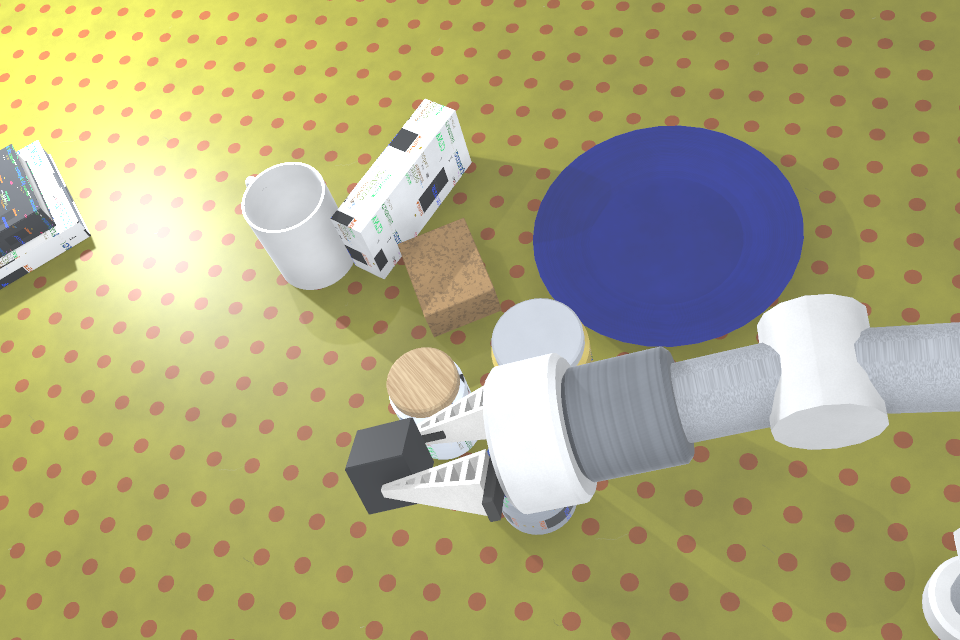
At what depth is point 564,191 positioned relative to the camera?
107.1 centimetres

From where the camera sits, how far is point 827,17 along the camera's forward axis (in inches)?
45.00

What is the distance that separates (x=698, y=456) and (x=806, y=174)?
1.084 feet

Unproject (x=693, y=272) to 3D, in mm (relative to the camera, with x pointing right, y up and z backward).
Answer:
(211, 47, -1009)

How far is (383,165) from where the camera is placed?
40.98 inches

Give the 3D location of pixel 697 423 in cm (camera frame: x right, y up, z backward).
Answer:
(10.7, -5.1, -50.3)

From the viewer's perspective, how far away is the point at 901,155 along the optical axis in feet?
3.395

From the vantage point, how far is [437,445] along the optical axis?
92.8 cm

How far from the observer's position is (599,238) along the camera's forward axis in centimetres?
104.9

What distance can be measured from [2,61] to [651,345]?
0.983m

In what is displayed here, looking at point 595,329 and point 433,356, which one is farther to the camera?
point 595,329

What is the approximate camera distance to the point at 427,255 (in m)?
1.032

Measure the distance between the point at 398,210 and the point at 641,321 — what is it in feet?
0.895

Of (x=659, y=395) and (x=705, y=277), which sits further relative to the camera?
(x=705, y=277)

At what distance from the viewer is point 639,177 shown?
107.6cm

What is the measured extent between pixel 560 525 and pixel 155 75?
2.638 ft

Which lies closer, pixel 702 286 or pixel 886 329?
pixel 886 329
